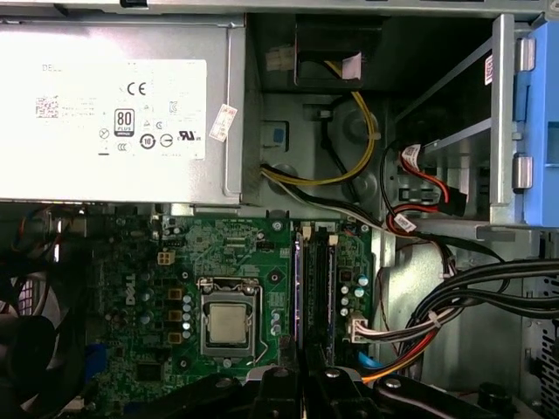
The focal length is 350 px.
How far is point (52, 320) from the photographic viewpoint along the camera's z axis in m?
0.214

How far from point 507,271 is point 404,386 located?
6.06 inches

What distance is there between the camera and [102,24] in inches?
5.79

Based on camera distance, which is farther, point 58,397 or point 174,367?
point 174,367

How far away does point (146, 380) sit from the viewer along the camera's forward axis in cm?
28.9

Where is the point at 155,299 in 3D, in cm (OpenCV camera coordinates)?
(-10.4, 7.2, 29.1)

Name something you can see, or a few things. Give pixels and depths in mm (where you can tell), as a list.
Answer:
- stick (299, 298)
- processor socket (229, 324): 284 mm
- power supply (114, 105): 148 mm

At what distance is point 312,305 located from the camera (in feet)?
0.925

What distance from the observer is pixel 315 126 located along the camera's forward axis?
29.8cm

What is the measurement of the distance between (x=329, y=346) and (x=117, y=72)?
240mm

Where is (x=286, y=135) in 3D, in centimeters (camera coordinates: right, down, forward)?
(0.7, -6.8, 29.9)

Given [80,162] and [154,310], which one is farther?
[154,310]

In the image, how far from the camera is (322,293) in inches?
11.05

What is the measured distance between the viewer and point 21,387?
0.186 metres

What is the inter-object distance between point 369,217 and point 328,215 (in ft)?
0.110

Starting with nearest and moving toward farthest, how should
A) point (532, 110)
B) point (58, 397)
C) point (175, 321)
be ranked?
1. point (532, 110)
2. point (58, 397)
3. point (175, 321)

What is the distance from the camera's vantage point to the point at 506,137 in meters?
0.139

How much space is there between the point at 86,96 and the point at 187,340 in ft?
0.693
